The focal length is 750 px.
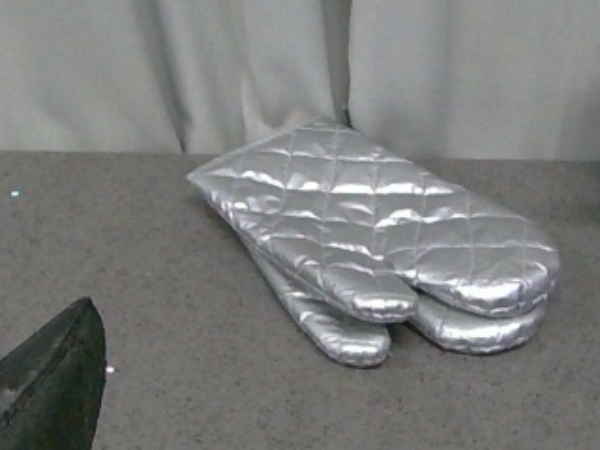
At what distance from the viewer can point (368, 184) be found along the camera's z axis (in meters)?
0.582

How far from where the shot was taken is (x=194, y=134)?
0.692m

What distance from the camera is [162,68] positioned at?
2.146 ft

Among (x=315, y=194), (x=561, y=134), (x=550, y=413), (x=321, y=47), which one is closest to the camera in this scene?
(x=550, y=413)

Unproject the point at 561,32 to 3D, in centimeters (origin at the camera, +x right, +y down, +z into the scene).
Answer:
(22.0, -16.2, 61.0)

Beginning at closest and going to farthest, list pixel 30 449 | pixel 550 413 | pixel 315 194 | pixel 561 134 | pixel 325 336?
pixel 30 449 < pixel 550 413 < pixel 325 336 < pixel 315 194 < pixel 561 134

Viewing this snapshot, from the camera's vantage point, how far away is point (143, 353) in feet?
1.606

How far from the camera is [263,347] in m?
0.494

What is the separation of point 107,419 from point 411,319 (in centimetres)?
19.9

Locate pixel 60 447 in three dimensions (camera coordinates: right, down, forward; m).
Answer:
(-0.027, 0.025, 0.088)

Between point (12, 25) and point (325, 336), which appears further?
point (12, 25)

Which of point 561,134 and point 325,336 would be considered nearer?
point 325,336

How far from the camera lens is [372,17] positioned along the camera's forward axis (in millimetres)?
586

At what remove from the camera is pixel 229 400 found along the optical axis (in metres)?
0.458

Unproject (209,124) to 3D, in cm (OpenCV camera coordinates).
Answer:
(-8.3, -9.2, 68.8)

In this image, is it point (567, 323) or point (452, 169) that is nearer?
point (567, 323)

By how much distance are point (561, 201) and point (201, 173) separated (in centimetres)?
30.4

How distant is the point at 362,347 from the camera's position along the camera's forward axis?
1.545 feet

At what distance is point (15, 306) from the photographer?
52.6 centimetres

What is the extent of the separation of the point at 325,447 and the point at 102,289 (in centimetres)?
20.6

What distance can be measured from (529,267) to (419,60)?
0.221 m

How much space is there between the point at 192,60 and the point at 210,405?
1.053 ft

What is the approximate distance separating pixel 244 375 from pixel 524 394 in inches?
6.77
